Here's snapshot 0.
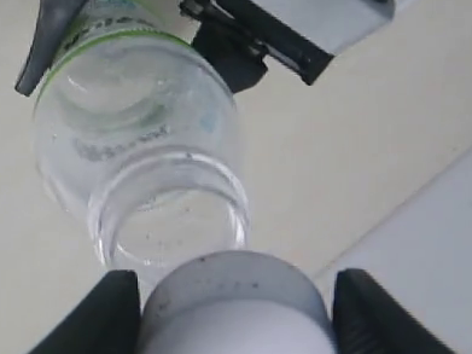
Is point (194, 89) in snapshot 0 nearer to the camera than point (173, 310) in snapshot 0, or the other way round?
point (173, 310) in snapshot 0

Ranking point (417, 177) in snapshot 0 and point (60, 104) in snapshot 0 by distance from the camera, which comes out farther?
point (417, 177) in snapshot 0

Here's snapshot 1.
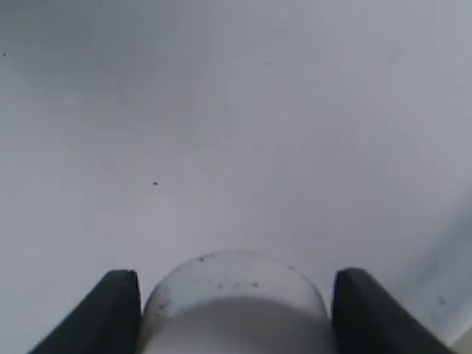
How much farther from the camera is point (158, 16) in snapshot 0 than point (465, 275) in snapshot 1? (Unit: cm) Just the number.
16.4

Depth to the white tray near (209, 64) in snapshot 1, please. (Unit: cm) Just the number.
18.1

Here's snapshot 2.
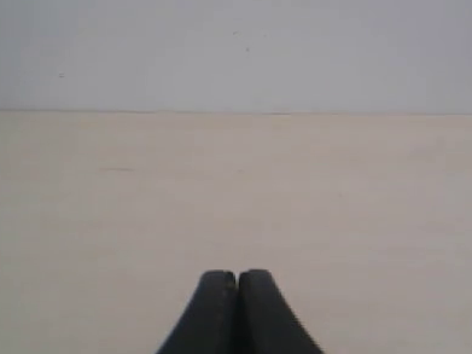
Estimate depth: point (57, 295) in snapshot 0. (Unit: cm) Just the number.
41.9

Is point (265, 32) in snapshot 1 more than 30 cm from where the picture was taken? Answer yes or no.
No.

